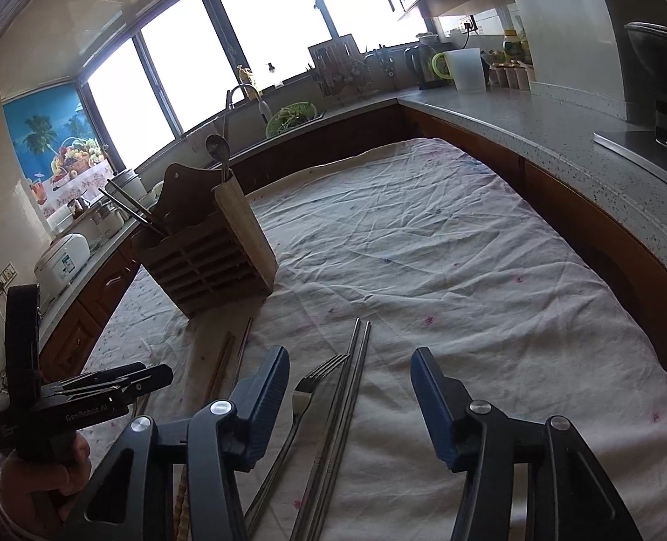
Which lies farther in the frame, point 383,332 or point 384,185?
point 384,185

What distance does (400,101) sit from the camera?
1.022 m

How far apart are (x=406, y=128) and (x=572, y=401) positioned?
1.271 meters

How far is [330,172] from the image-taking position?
0.573 metres

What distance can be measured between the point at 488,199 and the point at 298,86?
165.1 centimetres

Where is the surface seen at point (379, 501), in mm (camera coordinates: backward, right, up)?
(-127, 25, -135)

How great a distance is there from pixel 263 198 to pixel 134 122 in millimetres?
2142

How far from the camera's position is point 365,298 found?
268mm

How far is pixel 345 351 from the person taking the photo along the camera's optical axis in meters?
0.230

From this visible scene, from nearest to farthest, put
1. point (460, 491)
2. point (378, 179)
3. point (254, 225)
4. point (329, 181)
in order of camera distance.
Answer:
point (460, 491) → point (254, 225) → point (378, 179) → point (329, 181)

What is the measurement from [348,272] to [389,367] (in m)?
0.132

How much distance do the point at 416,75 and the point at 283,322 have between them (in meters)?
1.289

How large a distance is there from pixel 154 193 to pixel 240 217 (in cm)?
161.8

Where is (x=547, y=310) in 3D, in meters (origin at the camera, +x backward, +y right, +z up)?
(-0.174, 0.164, -0.030)

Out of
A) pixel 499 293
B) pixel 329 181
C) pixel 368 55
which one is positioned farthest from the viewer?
pixel 368 55

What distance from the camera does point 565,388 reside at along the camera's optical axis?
0.418 ft

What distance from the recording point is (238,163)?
1265mm

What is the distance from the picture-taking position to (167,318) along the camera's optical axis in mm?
387

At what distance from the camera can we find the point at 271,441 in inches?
7.31

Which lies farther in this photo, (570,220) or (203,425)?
(570,220)

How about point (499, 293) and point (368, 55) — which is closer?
point (499, 293)

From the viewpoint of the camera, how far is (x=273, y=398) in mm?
95

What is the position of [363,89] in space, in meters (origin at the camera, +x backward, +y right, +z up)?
(-1.380, 0.157, 1.021)
